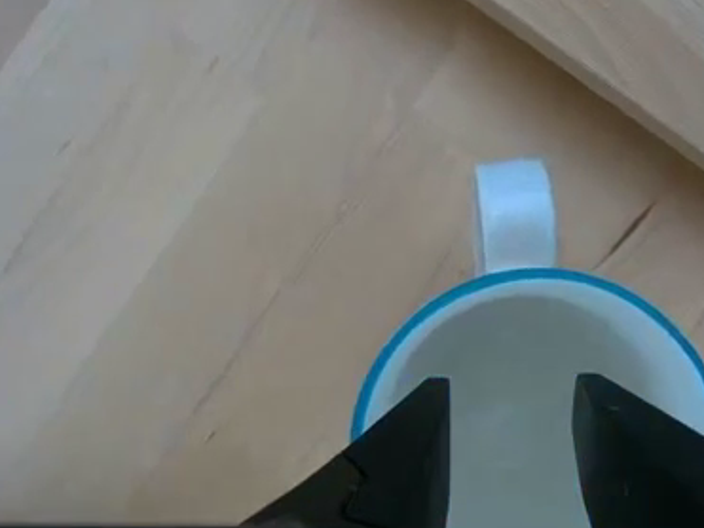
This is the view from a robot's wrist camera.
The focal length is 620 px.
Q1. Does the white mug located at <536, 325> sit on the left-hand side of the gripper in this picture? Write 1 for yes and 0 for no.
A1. 0

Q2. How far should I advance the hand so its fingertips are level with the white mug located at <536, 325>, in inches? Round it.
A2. Around 1 in to go.

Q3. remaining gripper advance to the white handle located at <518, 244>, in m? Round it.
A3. Roughly 0.04 m.

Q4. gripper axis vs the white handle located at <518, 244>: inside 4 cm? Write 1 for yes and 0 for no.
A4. 1

